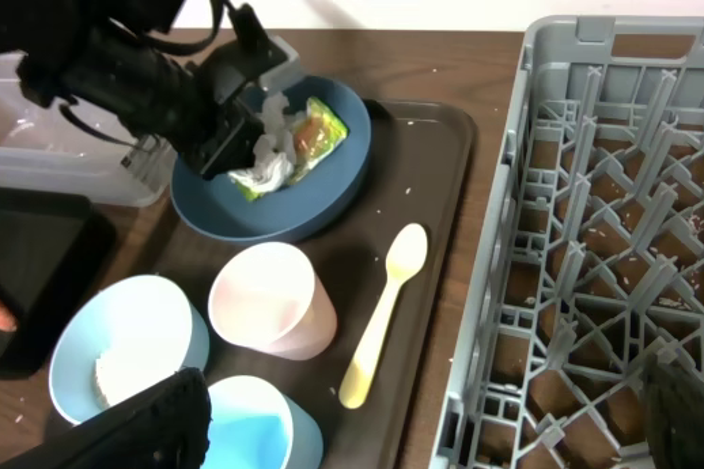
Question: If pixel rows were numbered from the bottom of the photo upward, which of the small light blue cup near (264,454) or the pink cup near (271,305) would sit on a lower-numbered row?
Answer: the small light blue cup

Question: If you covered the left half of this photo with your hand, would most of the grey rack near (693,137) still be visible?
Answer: yes

